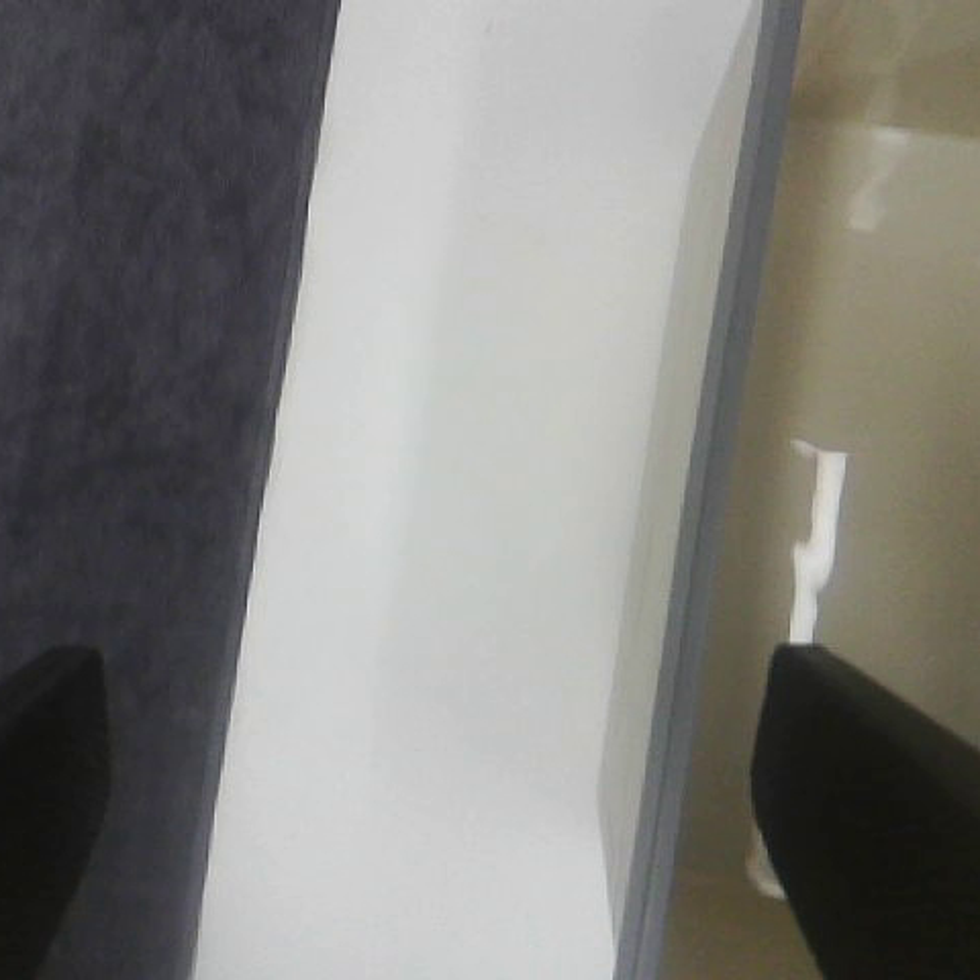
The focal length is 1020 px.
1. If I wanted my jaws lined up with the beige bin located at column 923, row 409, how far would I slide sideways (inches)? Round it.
right by 8
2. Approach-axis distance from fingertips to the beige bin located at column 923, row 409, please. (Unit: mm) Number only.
286
